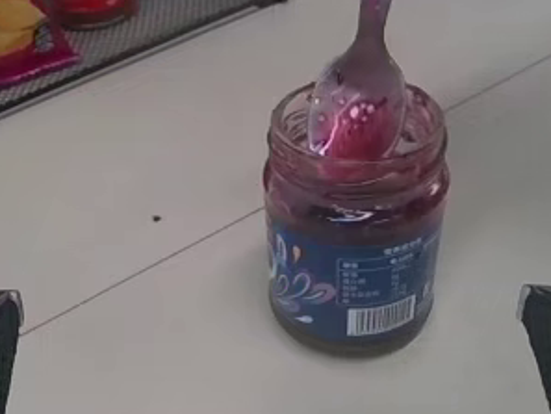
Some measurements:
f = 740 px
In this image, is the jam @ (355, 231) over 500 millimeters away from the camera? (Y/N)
N
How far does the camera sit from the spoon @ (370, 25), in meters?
It's roughly 0.22 meters from the lens.
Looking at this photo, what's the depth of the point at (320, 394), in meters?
Roughly 0.24 meters.
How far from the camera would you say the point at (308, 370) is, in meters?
0.25 meters or so.
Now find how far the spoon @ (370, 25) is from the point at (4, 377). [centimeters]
Looks like 16 centimeters.
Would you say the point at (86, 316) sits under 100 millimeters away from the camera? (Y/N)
N
